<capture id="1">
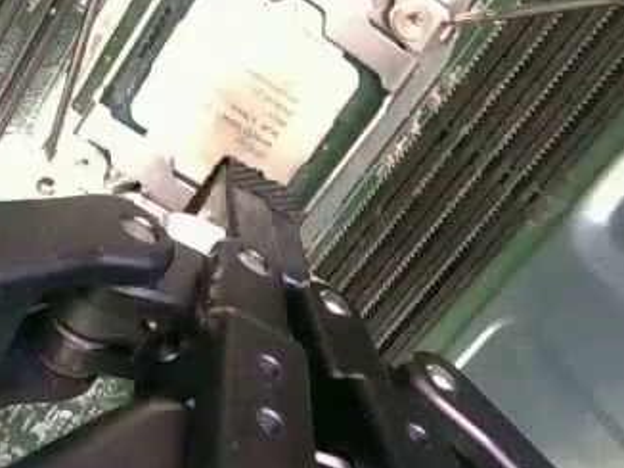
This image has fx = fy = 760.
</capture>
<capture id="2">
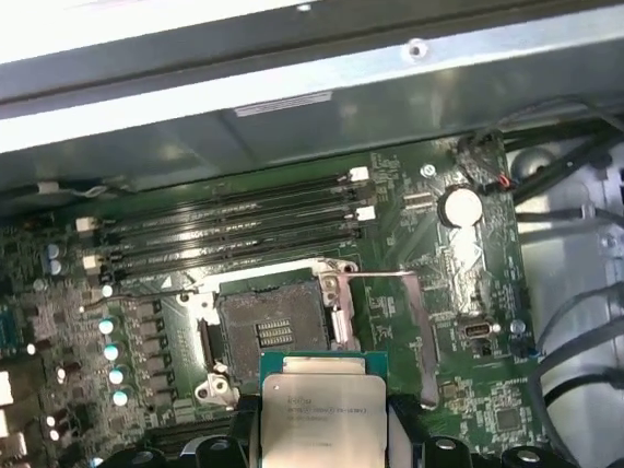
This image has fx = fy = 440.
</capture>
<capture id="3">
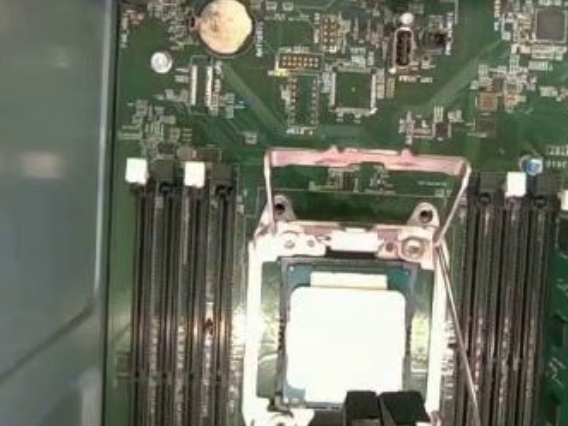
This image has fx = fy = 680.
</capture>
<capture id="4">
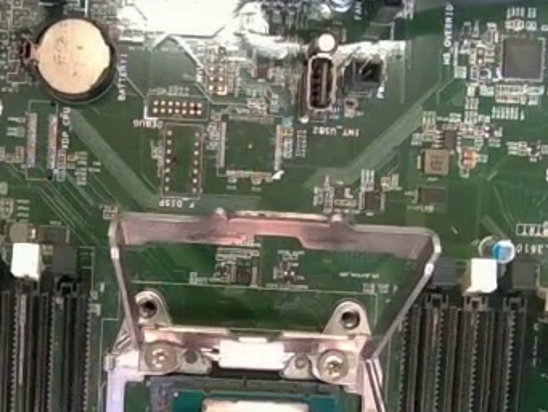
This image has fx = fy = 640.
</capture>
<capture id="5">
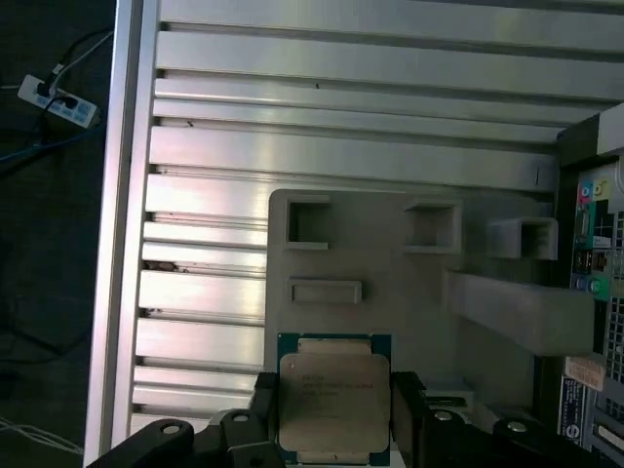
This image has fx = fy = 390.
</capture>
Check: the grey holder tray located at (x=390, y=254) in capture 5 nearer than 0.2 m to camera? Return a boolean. False
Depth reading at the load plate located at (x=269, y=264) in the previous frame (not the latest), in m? Somewhere near 0.177 m.
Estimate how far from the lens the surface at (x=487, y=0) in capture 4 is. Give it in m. Maybe 0.175 m.
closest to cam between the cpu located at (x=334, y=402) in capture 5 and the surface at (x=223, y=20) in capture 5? The cpu located at (x=334, y=402) in capture 5 is closest.
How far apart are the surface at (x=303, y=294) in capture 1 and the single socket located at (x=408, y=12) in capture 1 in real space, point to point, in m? About 0.082 m apart.
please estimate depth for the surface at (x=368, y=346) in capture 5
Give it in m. The depth is 0.154 m.
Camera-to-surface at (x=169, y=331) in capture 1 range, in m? Approximately 0.115 m.
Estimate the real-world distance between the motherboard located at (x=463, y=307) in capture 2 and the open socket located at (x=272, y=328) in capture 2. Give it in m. They're about 0.108 m apart.
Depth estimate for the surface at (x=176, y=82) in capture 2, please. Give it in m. 0.094 m from the camera.
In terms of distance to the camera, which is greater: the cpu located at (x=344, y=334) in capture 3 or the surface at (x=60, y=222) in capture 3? The cpu located at (x=344, y=334) in capture 3, I'd say.
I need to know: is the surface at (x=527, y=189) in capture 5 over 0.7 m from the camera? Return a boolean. False
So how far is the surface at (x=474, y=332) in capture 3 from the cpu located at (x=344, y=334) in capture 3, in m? I'd say 0.052 m.
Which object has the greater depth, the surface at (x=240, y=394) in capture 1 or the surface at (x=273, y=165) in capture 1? Farther: the surface at (x=273, y=165) in capture 1
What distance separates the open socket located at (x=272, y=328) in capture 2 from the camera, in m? Close to 0.242 m.
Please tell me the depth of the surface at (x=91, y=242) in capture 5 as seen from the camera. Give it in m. Around 1.120 m.
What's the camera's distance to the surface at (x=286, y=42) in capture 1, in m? 0.178 m, roughly.
